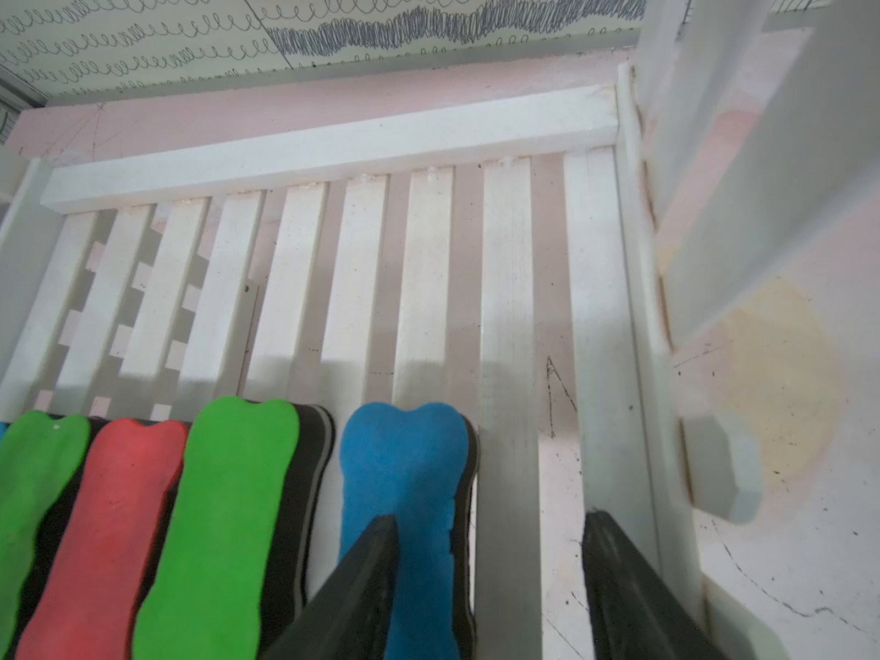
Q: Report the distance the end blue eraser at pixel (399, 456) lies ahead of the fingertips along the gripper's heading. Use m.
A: ~0.010 m
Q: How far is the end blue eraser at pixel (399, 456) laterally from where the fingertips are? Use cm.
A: left 2.4 cm
